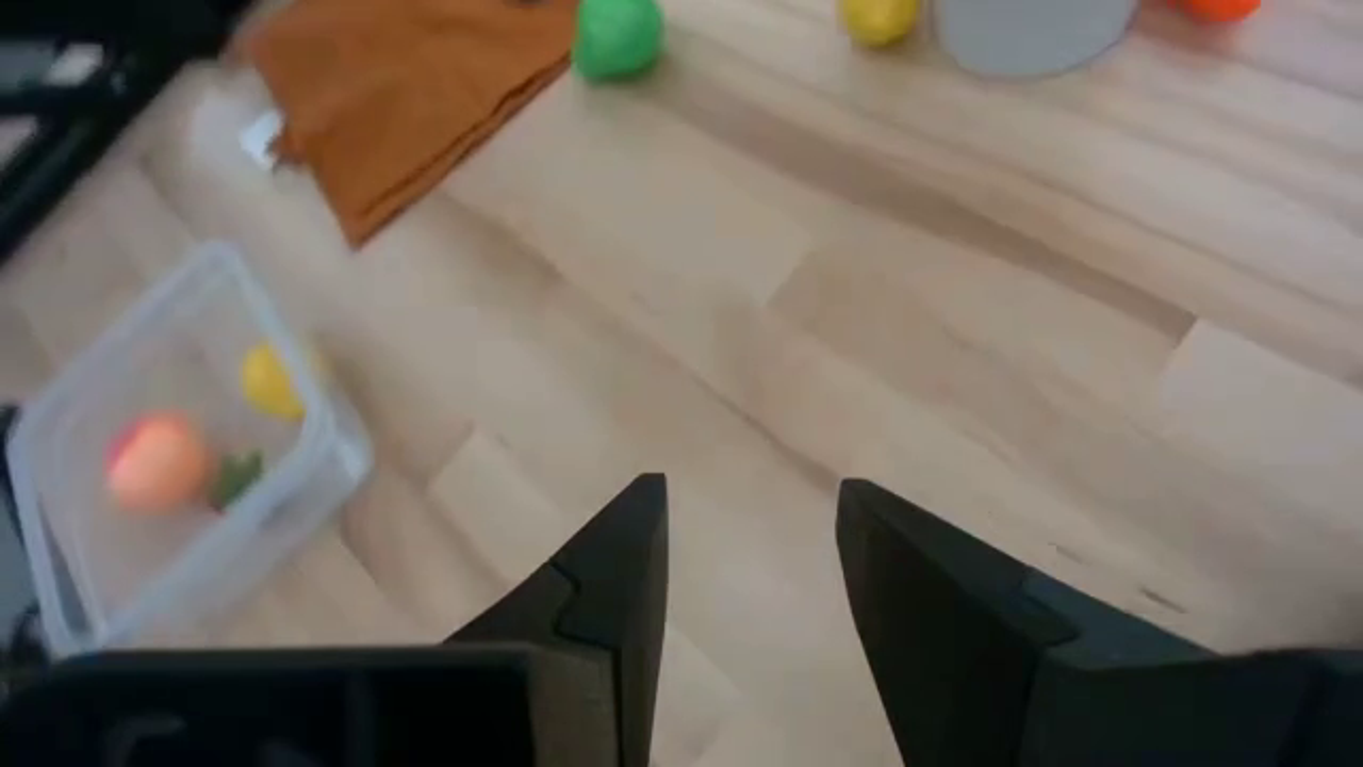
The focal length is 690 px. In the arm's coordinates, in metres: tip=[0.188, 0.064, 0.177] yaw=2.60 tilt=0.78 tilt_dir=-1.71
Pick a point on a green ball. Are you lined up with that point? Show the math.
Green ball: pixel (618, 45)
Where the gripper would land if lowered straight down: (875, 589)
Offset right in the picture ≈ -0.111 m
Offset up in the picture ≈ 0.295 m
Picture right, in the arm's axes = (cos(yaw), sin(yaw)) = (cos(2.60), sin(2.60)) = (-0.857, 0.516)
Picture up, in the arm's axes = (-sin(yaw), cos(yaw)) = (-0.516, -0.857)
Move = offset right × picture right + offset up × picture up = -0.111 × (-0.857, 0.516) + 0.295 × (-0.516, -0.857) = (-0.057, -0.310) m
Target = tip + move = (0.188, 0.064) + (-0.057, -0.310) = (0.131, -0.246) m
Distance to move = √((-0.057)² + (-0.310)²) = 0.315 m
Lined up (within 0.02 m)? 0.315 ≥ 0.02, so no
